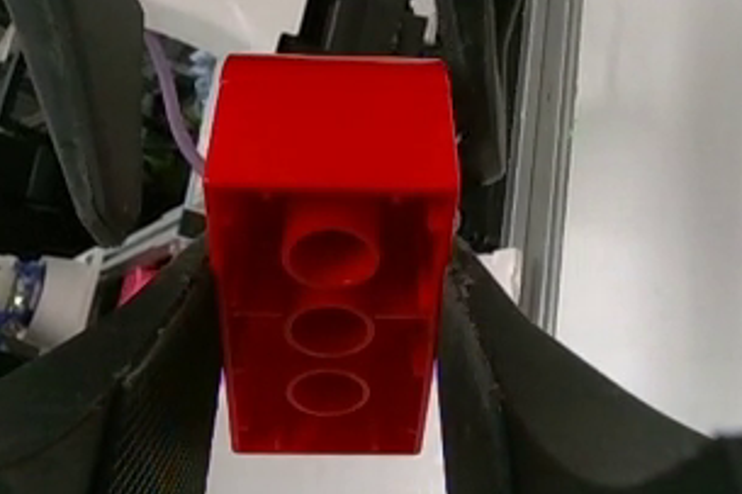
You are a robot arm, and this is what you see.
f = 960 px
Planning a pinch grasp: is the red lego narrower than the 3 inches finger gap? True or false? Answer: true
the depth at the red lego? Roughly is fine. Answer: 5 inches
